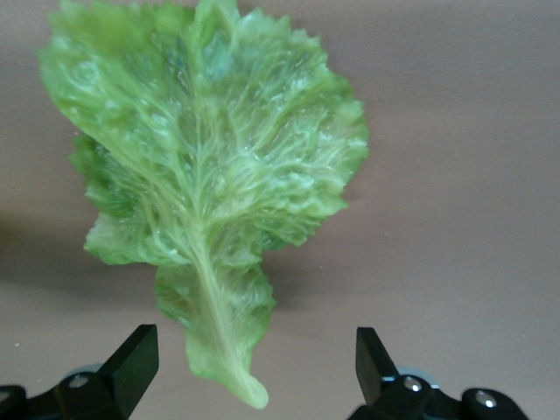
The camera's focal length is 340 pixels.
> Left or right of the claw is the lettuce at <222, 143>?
Left.
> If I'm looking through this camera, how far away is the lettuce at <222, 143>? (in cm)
12.3 centimetres.
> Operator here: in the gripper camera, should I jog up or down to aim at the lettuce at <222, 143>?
Up.
